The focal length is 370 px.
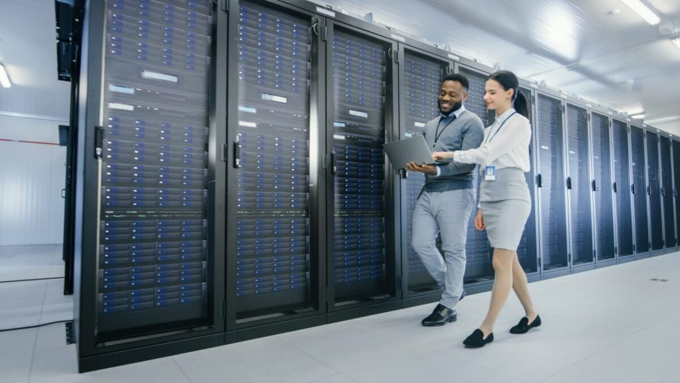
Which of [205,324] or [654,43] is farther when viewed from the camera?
[654,43]

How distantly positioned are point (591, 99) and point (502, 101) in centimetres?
848

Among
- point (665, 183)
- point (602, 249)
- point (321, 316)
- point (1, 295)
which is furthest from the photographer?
point (665, 183)

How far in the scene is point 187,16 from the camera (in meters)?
2.00

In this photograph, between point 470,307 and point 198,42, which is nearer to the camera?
point 198,42

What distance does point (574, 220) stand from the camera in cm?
450

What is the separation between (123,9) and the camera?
1825mm

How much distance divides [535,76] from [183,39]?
694cm

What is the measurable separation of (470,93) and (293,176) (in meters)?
2.07

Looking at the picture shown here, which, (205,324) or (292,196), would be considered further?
(292,196)

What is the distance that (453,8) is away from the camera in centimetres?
441

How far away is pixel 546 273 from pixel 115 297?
3951 millimetres

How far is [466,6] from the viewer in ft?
14.2

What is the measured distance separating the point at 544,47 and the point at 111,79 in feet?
19.3

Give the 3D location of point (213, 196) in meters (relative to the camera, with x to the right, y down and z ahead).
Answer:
(-0.68, 0.03, 1.98)

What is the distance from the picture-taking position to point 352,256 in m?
2.61

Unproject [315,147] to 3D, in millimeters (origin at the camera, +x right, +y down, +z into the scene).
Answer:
(-155, -281, 2373)

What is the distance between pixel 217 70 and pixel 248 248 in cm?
101

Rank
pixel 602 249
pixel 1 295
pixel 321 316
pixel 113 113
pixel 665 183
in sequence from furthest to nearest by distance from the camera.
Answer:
pixel 665 183, pixel 602 249, pixel 1 295, pixel 321 316, pixel 113 113

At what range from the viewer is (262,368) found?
1.63m

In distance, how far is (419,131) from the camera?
3059mm

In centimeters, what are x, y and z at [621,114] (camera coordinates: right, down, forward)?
(420, -114, 550)

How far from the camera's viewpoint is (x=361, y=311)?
8.19 ft
